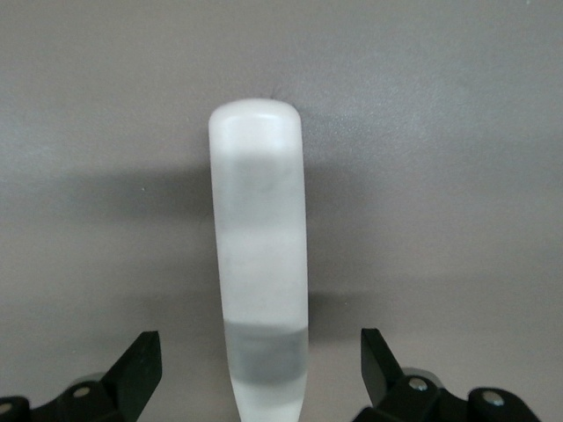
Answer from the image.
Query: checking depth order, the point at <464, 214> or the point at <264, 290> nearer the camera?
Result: The point at <264, 290>
